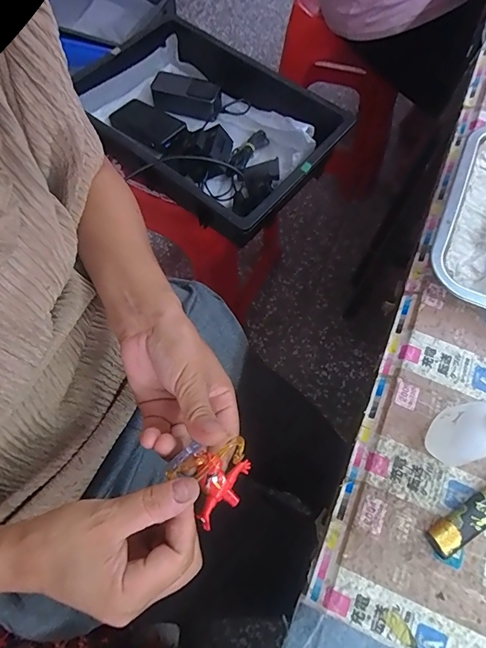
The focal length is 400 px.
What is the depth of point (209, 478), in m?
0.259
